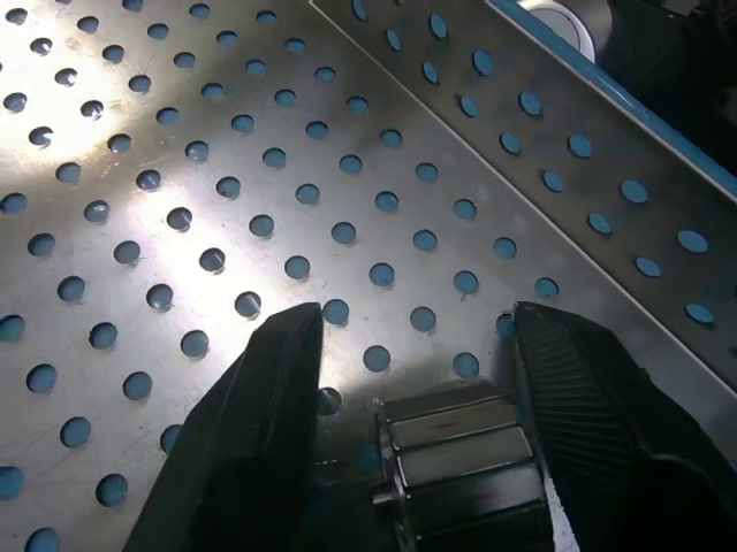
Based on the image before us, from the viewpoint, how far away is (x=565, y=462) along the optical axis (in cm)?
8.4

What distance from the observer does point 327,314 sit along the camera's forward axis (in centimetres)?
10.8

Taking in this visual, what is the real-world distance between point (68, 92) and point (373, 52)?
87mm

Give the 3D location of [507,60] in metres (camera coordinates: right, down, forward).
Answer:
(0.032, -0.051, 0.104)

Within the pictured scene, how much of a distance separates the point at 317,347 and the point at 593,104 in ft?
0.26

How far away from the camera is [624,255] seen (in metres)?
0.11

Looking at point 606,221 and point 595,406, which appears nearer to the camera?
point 595,406

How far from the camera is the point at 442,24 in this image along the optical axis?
11.0 cm

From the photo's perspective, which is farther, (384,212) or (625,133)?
(384,212)

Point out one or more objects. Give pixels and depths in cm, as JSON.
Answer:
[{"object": "metal roller", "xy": [461, 461], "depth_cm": 7.8}]

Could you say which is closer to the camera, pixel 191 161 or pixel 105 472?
pixel 105 472

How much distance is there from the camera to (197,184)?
0.12 meters

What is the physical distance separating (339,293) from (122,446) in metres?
0.06

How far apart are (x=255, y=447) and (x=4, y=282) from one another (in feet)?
0.27

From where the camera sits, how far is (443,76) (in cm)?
11.9

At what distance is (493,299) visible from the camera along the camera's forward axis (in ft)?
0.36

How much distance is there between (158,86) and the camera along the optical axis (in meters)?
0.13

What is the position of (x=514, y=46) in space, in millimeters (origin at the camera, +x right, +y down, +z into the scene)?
(32, -52, 101)
